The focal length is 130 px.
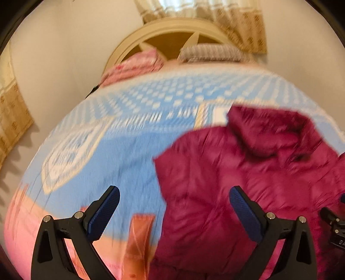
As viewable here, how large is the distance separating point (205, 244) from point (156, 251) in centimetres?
6.0

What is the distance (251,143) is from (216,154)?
61 mm

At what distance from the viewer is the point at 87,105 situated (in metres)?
0.677

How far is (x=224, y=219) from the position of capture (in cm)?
13.2

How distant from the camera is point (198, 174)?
0.181m

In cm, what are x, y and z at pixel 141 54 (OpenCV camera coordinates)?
(-33.2, -93.1, 106.6)

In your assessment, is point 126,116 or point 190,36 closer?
point 126,116

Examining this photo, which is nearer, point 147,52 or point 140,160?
point 140,160

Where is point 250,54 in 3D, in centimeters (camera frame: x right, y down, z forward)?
(85.8, -104.8, 102.0)

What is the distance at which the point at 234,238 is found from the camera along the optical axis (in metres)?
0.112

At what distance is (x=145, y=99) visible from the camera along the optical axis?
0.504 metres

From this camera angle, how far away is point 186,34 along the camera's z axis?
0.993 m

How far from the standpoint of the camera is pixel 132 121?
38.1 centimetres

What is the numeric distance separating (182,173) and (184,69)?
0.852 metres

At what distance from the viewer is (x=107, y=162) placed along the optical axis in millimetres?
274

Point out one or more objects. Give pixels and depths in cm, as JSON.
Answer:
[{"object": "blue-and-pink bedspread", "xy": [112, 150], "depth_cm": 29.8}]

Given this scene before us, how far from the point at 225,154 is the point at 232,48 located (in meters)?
1.212

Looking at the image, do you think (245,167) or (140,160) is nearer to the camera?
(245,167)
